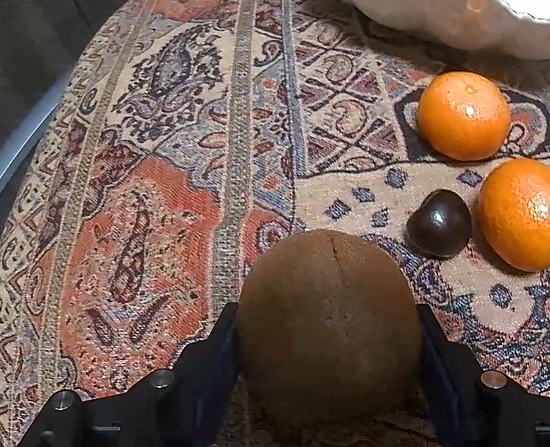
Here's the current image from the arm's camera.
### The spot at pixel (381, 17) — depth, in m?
Looks like 0.180 m.

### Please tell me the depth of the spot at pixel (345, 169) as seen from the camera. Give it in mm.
Depth: 167 mm.

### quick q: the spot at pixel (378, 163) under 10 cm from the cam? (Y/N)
N

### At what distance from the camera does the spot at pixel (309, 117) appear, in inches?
The depth is 7.3 in.

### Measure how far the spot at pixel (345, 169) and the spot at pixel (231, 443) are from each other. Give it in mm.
~132 mm

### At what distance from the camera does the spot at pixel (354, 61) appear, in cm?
Depth: 20.0 cm.

